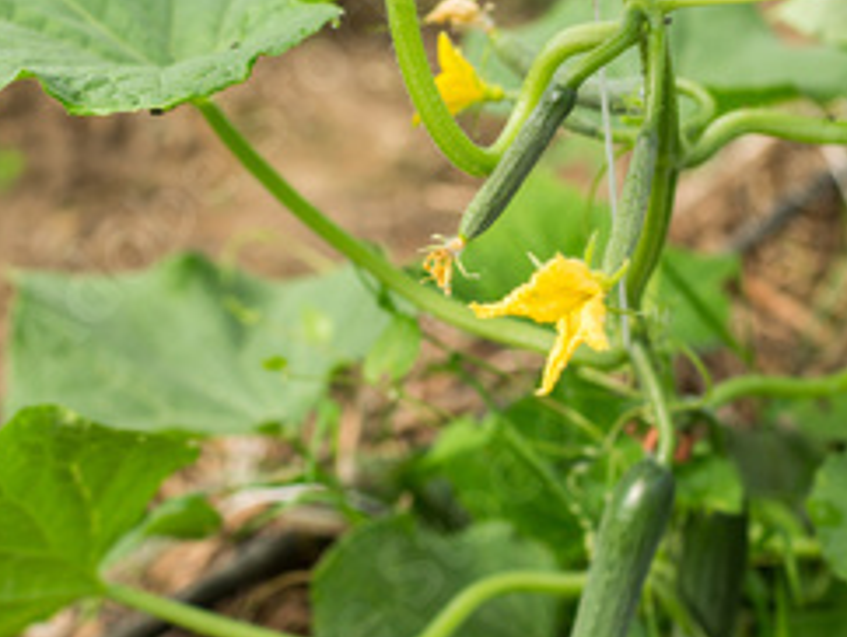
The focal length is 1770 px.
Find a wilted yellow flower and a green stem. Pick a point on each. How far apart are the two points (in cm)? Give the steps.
Wilted yellow flower: pixel (558, 309), depth ~ 42.4 cm
Green stem: pixel (666, 162), depth ~ 46.2 cm
Offset in the image plane ~ 4.9 cm
Depth offset = 46.2 - 42.4 = 3.8 cm
Straight-line distance = sqrt(offset in the image plane**2 + depth offset**2) = sqrt(4.9**2 + 3.8**2) = 6.2 cm
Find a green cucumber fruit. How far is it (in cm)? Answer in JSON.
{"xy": [519, 159], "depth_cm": 43.9}
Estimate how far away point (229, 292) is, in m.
0.73
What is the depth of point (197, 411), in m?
0.68
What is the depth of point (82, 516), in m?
0.56
